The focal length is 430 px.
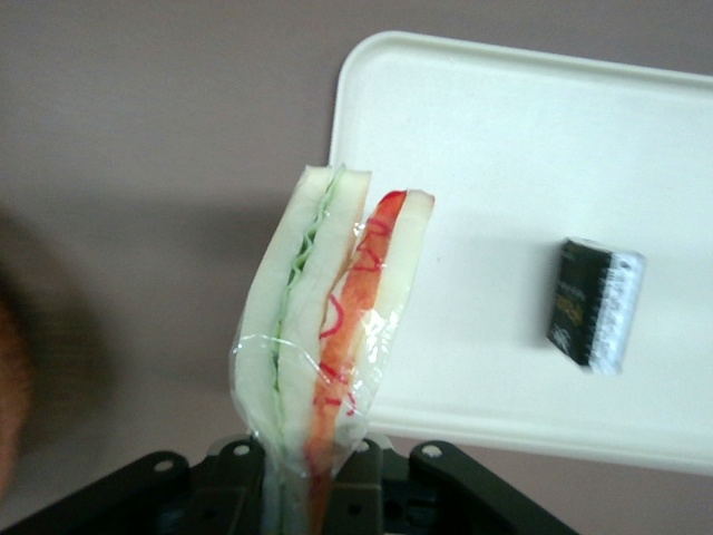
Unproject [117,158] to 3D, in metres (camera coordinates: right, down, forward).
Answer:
(-0.164, -0.077, 0.291)

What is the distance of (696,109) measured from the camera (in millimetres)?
278

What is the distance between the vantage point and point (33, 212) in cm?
29.9

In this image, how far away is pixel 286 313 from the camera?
0.401 feet

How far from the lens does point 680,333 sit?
0.309 meters

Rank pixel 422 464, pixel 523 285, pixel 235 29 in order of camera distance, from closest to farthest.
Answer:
pixel 422 464, pixel 235 29, pixel 523 285

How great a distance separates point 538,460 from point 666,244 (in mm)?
184

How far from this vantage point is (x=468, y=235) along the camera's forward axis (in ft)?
0.971

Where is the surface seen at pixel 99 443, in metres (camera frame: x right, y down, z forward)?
(-0.202, 0.132, 0.333)

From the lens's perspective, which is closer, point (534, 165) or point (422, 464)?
point (422, 464)

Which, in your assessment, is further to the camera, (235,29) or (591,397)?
(591,397)

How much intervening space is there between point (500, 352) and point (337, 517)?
25.7 centimetres

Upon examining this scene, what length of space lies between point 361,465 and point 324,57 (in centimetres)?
25.5

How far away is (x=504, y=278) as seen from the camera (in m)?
0.302

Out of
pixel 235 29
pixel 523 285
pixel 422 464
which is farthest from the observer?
pixel 523 285

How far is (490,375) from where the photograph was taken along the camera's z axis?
1.039 ft

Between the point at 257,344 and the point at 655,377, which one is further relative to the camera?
the point at 655,377

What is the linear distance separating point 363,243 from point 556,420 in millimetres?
271

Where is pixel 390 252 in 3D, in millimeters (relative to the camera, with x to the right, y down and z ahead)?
(9, -6, 130)

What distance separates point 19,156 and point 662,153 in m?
0.431

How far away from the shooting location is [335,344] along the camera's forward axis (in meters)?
0.118

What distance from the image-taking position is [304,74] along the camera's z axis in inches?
10.95

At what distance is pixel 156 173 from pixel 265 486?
249 millimetres
